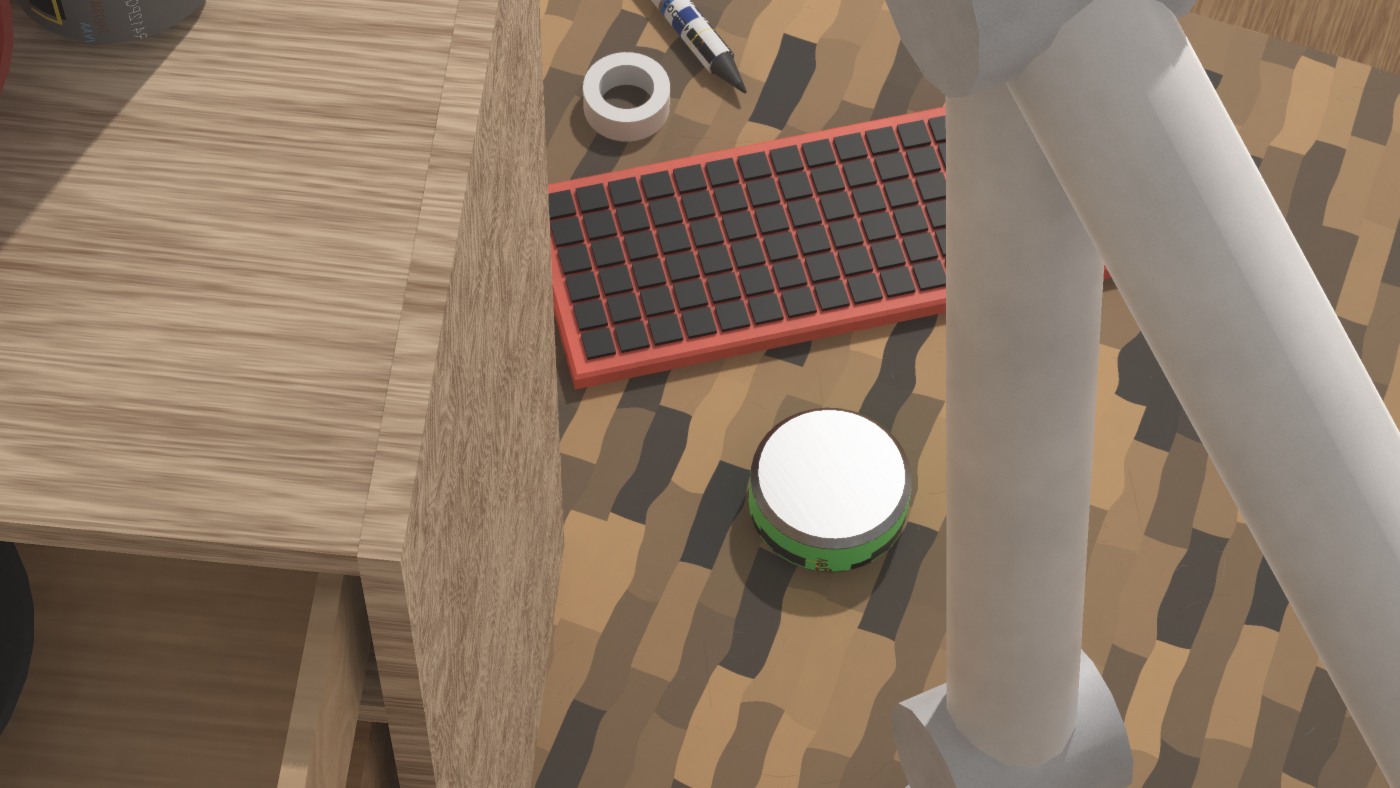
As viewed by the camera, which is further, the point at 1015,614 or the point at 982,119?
the point at 1015,614

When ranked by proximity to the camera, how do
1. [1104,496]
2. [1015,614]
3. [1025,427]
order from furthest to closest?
[1104,496] > [1015,614] > [1025,427]

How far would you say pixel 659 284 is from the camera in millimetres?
1517

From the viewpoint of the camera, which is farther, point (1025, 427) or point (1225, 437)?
point (1025, 427)

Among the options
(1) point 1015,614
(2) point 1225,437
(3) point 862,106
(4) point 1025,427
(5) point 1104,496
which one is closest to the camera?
(2) point 1225,437

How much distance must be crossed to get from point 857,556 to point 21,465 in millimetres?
667

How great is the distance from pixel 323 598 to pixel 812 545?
1.960 ft

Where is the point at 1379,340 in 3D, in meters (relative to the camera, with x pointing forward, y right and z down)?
(1.526, 0.379, -0.030)

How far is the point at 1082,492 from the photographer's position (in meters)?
1.062

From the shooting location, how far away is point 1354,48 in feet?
8.949

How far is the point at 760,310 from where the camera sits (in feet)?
4.945

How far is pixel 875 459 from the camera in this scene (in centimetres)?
144.0

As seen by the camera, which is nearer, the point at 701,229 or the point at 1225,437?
the point at 1225,437

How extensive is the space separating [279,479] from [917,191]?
77.9cm

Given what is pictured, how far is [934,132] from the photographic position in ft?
5.158

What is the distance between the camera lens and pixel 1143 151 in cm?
86.1

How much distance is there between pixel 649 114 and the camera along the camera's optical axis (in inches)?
61.88

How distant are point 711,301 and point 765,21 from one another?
0.211 m

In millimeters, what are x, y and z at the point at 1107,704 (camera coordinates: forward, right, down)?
(1193, 178, 136)

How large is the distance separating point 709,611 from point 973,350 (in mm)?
464

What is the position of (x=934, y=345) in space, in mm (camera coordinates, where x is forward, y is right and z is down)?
(1518, 130, -27)

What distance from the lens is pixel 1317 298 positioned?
87.8 cm

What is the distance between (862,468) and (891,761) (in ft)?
0.510
